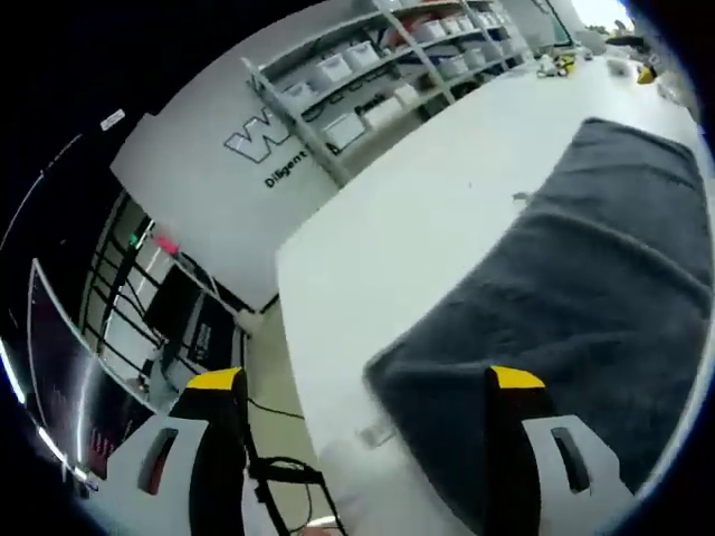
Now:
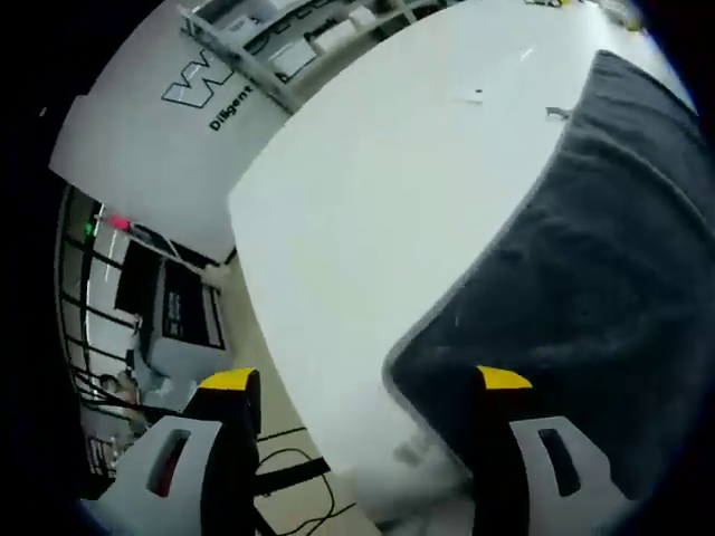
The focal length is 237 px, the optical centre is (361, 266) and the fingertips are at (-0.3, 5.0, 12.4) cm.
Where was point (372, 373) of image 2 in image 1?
[355, 372]
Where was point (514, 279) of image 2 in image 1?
[454, 319]
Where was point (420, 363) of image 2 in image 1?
[389, 370]
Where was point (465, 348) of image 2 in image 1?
[418, 363]
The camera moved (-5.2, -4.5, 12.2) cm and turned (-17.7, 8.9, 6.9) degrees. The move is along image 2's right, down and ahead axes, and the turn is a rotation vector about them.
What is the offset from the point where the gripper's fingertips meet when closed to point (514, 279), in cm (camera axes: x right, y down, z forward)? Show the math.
Match in image 1: (454, 319)
Lens distortion: too large to triangulate
Estimated depth ≈ 15.6 cm
Right of the camera ≈ 11.9 cm
Down from the camera ≈ 1.0 cm
From the fingertips = (right, down, depth) − fingertips = (11.9, 1.0, 15.6) − (-0.3, 5.0, 12.4) = (12.2, -4.0, 3.2) cm
Between the fingers? no
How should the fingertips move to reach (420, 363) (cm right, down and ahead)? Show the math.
Match in image 1: (389, 370)
Lens distortion: small
With the camera's turn undone = (389, 370) rotated by (17.7, -8.9, -6.9) degrees = (358, 289)
Disparity in y = 289 − 363 = -74 px
Pixels from centre = 289 − 266 = 23 px
Depth = (focal length × move down − pixels from centre × move ahead) / disparity = (237 × (-4.5) − 23 × 12.2) / (-74) = (-1066.5 − 280.6) / (-74) = -1347.1 / (-74) = 18.2 cm
Right of the camera ≈ 5.0 cm
Down from the camera ≈ 8.1 cm
From the fingertips = (right, down, depth) − fingertips = (5.0, 8.1, 18.2) − (-0.3, 5.0, 12.4) = (5.3, 3.1, 5.8) cm
Between the fingers? no
